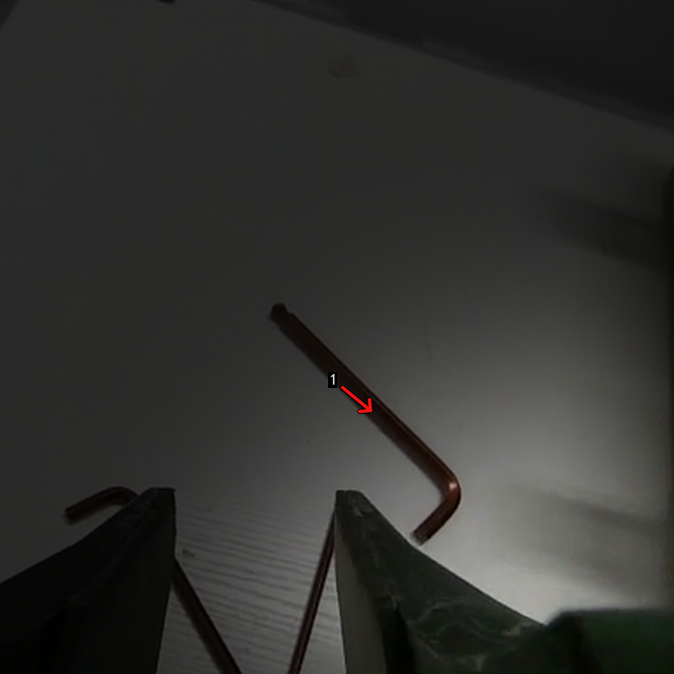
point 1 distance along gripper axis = 20.6 centimeters
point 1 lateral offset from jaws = right by 6.3 centimeters
